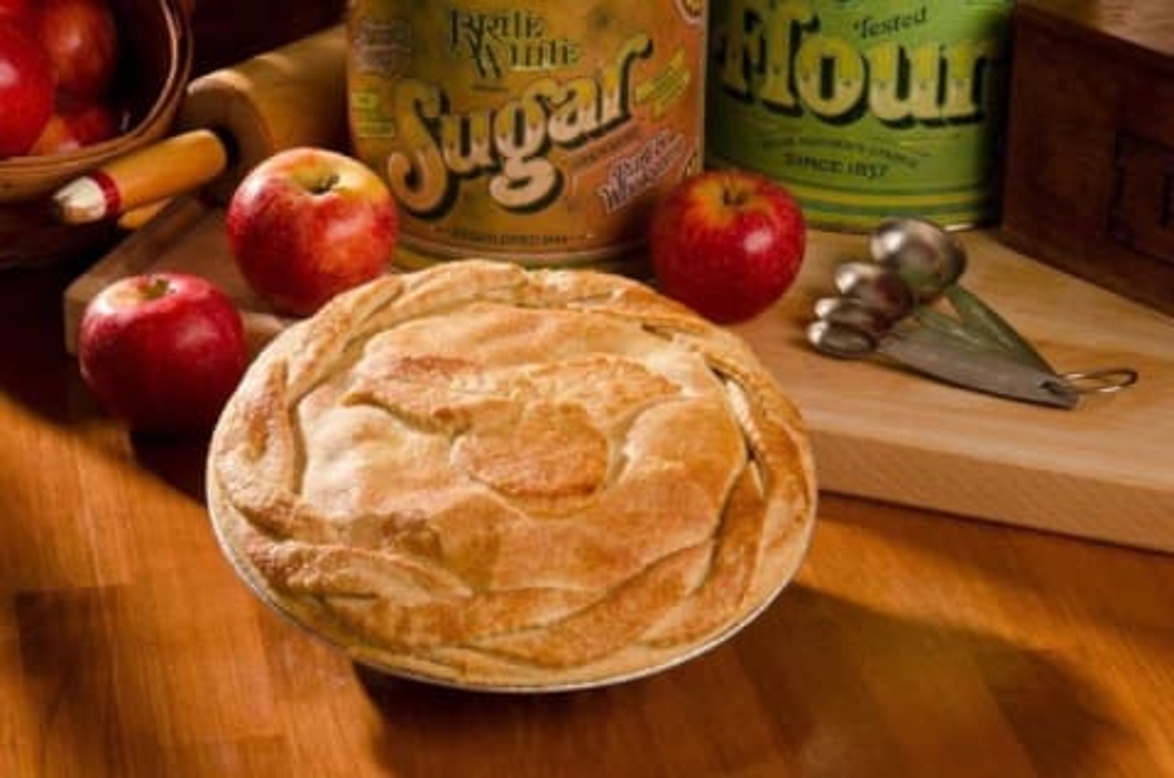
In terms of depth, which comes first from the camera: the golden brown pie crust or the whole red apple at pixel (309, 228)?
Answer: golden brown pie crust
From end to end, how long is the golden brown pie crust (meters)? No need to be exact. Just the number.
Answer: 0.2
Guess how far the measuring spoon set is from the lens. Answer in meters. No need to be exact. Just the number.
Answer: 1.5
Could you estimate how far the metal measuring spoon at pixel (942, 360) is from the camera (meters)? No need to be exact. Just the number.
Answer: 1.5
